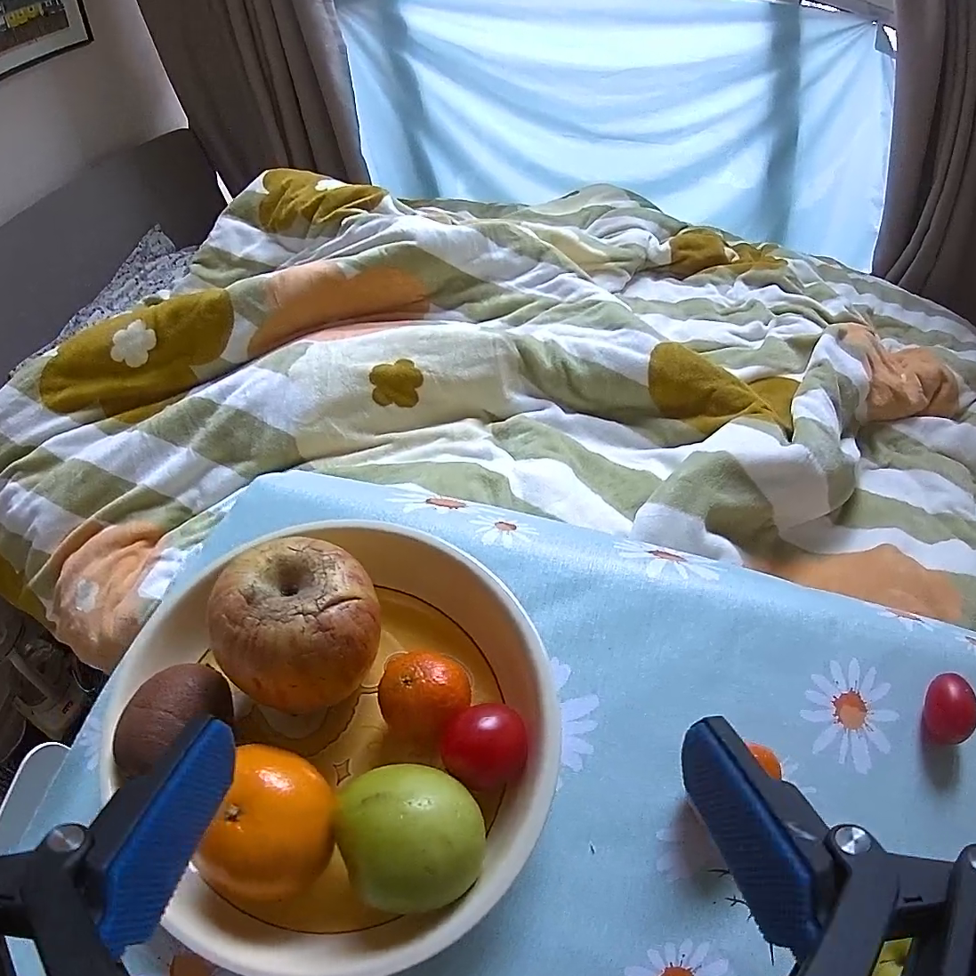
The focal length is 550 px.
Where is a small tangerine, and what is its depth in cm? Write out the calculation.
Location: (423, 693)
Edges: (391, 734), (446, 655)
Size in the image = √((446 - 391)² + (734 - 655)²) = 96 px
Physical size ≈ 3.8 cm
Distance = focal length × physical size / size in the image = 550 × 3.8 / 96 = 21.8 cm
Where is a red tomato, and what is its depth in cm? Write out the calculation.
Location: (483, 746)
Edges: (440, 747), (532, 747)
Size in the image = 532 - 440 = 92 px
Physical size ≈ 3.3 cm
Distance = focal length × physical size / size in the image = 550 × 3.3 / 92 = 19.7 cm
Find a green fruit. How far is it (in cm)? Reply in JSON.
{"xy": [408, 835], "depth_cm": 15.3}
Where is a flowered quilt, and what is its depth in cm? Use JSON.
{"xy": [541, 390], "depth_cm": 61.1}
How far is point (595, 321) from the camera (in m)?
0.635
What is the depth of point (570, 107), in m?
0.919
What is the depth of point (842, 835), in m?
0.063
